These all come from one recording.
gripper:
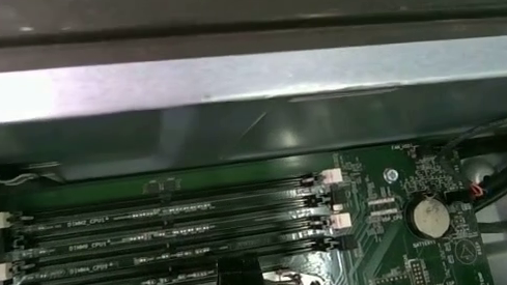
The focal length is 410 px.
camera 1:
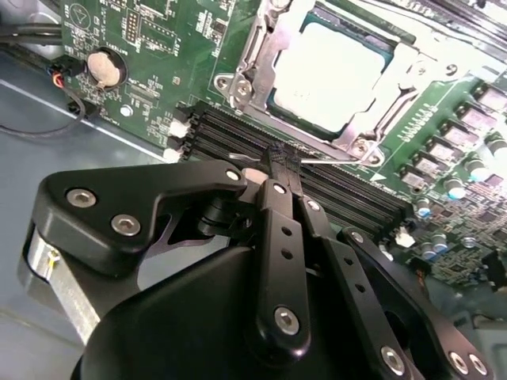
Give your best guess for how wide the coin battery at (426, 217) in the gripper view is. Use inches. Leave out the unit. 0.9
